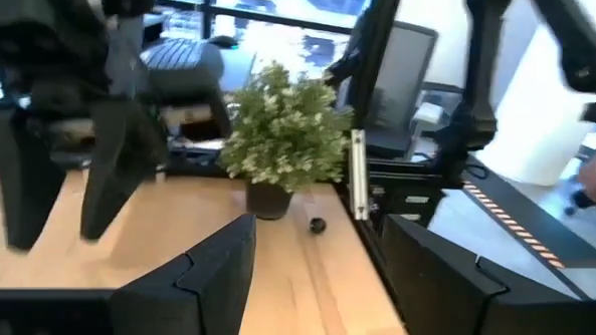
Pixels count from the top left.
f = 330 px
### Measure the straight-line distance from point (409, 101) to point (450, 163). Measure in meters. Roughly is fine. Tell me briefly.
The actual distance between point (409, 101) and point (450, 163) is close to 1.43 m.

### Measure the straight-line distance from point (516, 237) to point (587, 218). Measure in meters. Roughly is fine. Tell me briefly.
The actual distance between point (516, 237) and point (587, 218) is close to 0.83 m.

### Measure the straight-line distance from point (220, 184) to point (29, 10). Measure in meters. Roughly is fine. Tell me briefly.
The actual distance between point (220, 184) and point (29, 10) is close to 0.41 m.

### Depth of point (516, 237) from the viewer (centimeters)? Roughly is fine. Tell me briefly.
Point (516, 237) sits 199 cm from the camera.

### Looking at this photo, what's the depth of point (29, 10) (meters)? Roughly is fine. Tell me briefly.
Looking through the camera, point (29, 10) is about 0.16 m away.

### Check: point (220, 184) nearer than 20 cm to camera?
no

